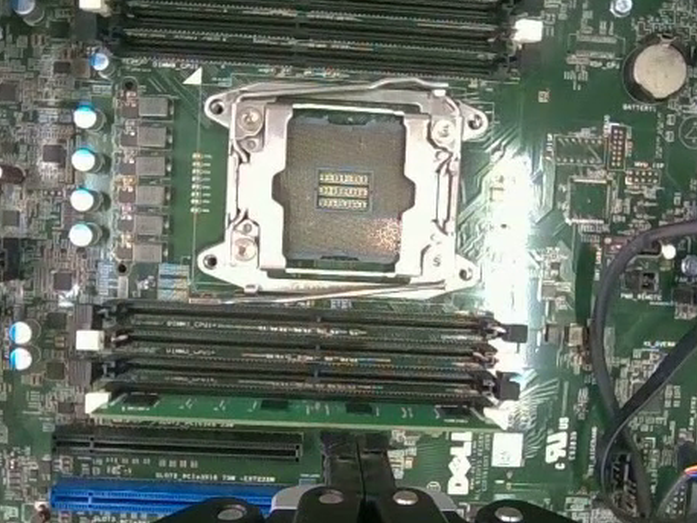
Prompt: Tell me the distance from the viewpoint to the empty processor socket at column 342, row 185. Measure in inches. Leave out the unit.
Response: 8.6

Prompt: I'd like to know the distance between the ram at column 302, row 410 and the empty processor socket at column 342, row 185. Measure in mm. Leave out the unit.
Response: 81

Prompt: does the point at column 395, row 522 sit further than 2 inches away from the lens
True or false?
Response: true

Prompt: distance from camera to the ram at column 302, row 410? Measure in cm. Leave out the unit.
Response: 20.4

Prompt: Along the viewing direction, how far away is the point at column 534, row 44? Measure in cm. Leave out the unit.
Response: 21.0

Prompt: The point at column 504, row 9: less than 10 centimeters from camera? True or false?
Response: false

